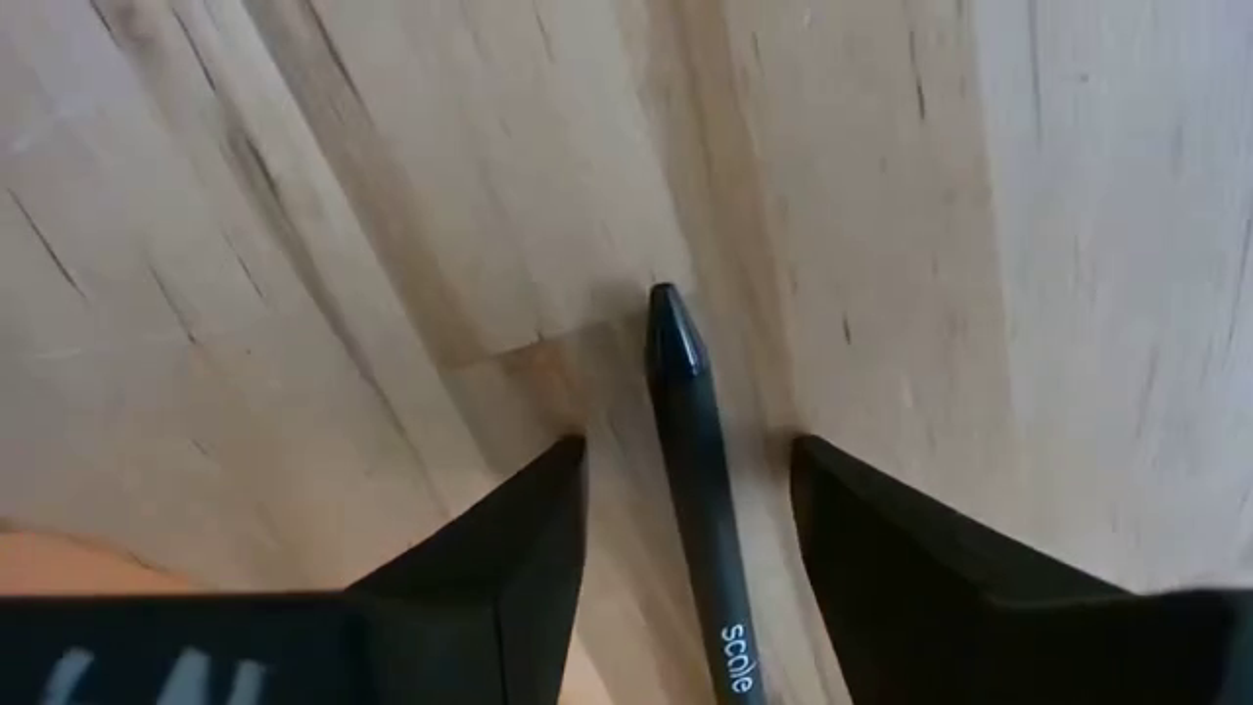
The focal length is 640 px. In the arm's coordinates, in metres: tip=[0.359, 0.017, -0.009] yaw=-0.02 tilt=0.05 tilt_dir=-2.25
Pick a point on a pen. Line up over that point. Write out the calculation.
Pen: at (690, 455)
Spot straight below the gripper: (696, 462)
Offset right in the picture ≈ -0.001 m
Offset up in the picture ≈ 0.005 m
Picture right, in the arm's axes = (cos(yaw), sin(yaw)) = (cos(-0.02), sin(-0.02)) = (1.000, -0.020)
Picture up, in the arm's axes = (-sin(yaw), cos(yaw)) = (0.020, 1.000)
Move = offset right · picture right + offset up · picture up = -0.001 · (1.000, -0.020) + 0.005 · (0.020, 1.000) = (-0.001, 0.005) m
Target = tip + move = (0.359, 0.017) + (-0.001, 0.005) = (0.358, 0.022) m
Length of the move = √((-0.001)² + 0.005²) = 0.005 m
Lined up before the move (within 0.02 m)? 0.005 < 0.02, so yes
